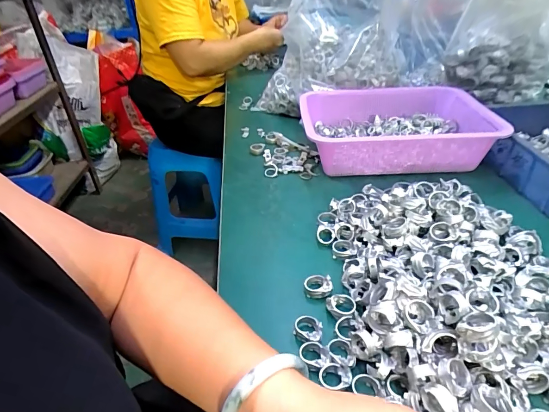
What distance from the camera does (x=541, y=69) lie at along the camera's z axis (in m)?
0.642

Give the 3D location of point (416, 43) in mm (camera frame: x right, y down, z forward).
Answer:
(348, -397, 868)

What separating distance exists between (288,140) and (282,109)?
0.147 metres

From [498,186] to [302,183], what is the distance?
295mm

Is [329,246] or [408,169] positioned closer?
[329,246]

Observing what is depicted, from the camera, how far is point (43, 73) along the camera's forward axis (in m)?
1.468

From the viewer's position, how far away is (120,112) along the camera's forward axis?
79.02 inches

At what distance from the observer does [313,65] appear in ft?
2.326

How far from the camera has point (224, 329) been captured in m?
0.261

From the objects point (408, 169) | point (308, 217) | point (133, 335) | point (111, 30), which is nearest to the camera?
point (133, 335)

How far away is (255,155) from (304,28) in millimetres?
298

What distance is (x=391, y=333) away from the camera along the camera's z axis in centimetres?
29.5

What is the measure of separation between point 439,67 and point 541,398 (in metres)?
0.809

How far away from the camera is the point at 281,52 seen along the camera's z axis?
1.051 metres

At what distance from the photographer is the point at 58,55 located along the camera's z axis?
5.144 feet

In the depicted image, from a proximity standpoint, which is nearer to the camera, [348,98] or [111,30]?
[348,98]

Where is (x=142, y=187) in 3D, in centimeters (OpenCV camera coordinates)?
(-75.7, -10.7, 202.9)

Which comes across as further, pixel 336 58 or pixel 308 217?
pixel 336 58

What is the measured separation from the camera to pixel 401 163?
561 millimetres

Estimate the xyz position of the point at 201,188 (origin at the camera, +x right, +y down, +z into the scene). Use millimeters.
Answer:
(-344, -84, 1662)

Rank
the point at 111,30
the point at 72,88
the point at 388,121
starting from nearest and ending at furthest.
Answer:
1. the point at 388,121
2. the point at 72,88
3. the point at 111,30

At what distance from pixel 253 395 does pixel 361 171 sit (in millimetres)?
425

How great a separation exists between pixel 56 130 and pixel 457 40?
1.698 meters
